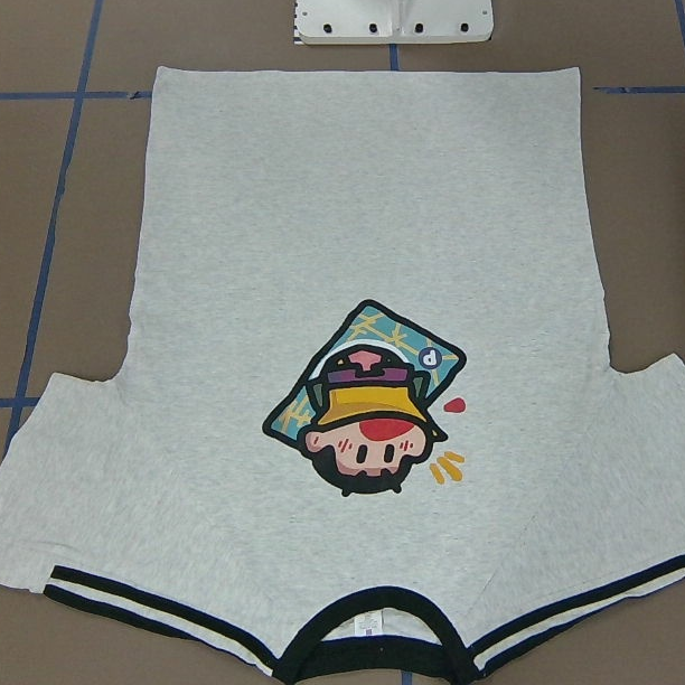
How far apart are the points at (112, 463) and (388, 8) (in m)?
0.656
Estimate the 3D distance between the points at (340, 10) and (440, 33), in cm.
13.7
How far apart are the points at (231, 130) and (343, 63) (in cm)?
17.4
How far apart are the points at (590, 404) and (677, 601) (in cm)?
20.9
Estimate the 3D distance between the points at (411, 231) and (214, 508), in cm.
37.2
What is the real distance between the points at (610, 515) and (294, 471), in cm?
32.4
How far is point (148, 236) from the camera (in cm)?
89.1
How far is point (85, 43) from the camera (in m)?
1.011
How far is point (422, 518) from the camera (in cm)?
77.8
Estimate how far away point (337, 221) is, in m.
0.915
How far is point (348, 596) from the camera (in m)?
0.741
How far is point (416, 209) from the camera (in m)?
0.922
